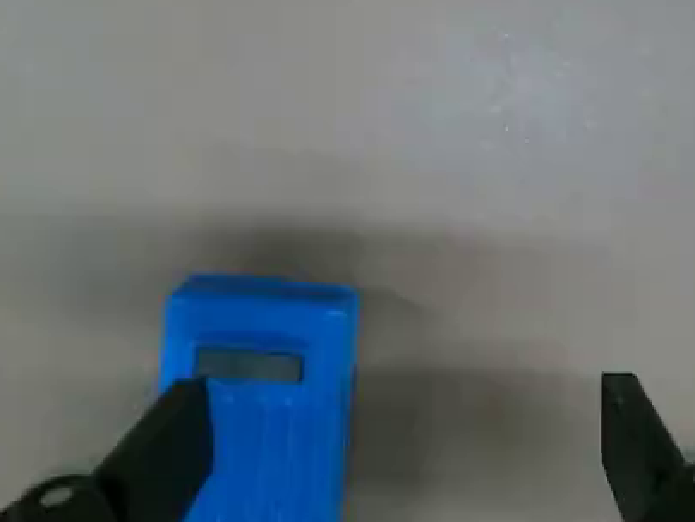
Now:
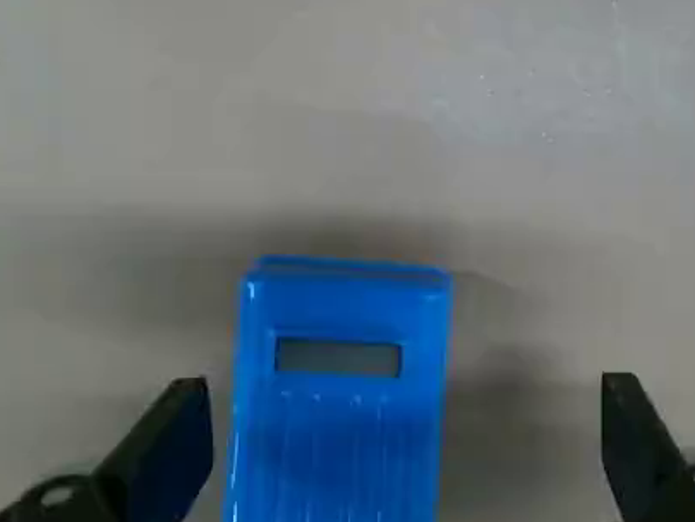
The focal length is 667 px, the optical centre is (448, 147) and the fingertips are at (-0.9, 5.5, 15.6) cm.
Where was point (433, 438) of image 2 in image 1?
[332, 436]
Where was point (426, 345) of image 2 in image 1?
[327, 356]
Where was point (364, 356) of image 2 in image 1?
[270, 364]
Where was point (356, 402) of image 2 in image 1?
[263, 403]
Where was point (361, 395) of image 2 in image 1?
[267, 397]
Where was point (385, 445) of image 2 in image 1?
[288, 441]
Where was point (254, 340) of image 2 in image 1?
[176, 349]
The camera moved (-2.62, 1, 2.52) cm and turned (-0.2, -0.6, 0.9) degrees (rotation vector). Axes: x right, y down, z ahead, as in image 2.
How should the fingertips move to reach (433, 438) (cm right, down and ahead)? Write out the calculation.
In image 1: (332, 436)
Lens distortion: small
Without the rotation = (332, 436) rotated by (0.2, 0.6, -0.9) degrees = (344, 434)
Shift in x = 344 - 433 = -89 px
Pixels from centre = 344 - 448 = -104 px
Depth = (focal length × move right - pixels from centre × move ahead) / shift = (667 × (-2.62) - (-104) × 2.52) / (-89) = (-1747.54 - (-262.08)) / (-89) = -1485.46 / (-89) = 16.7 cm
Right of the camera = (x - centre x) × depth / focal length = (433 - 448) × 16.7 / 667 = -0.4 cm
Down from the camera = (y - centre y) × depth / focal length = (438 - 147) × 16.7 / 667 = 7.3 cm
Offset = (right, down, depth) - fingertips = (-0.4, 7.3, 16.7) - (-0.9, 5.5, 15.6) = (0.5, 1.8, 1.1) cm
Would the fingertips close on that exact spot? no
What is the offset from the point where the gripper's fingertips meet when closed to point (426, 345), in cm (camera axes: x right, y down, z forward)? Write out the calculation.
In image 1: (327, 356)
Lens distortion: small
Without the rotation = (327, 356) rotated by (0.2, 0.6, -0.9) degrees = (338, 355)
Shift in x = 338 - 426 = -88 px
Pixels from centre = 338 - 448 = -110 px
Depth = (focal length × move right - pixels from centre × move ahead) / shift = (667 × (-2.62) - (-110) × 2.52) / (-88) = (-1747.54 - (-277.2)) / (-88) = -1470.34 / (-88) = 16.7 cm
Right of the camera = (x - centre x) × depth / focal length = (426 - 448) × 16.7 / 667 = -0.6 cm
Down from the camera = (y - centre y) × depth / focal length = (345 - 147) × 16.7 / 667 = 5.0 cm
Offset = (right, down, depth) - fingertips = (-0.6, 5.0, 16.7) - (-0.9, 5.5, 15.6) = (0.3, -0.5, 1.1) cm
Would the fingertips close on that exact spot? maybe
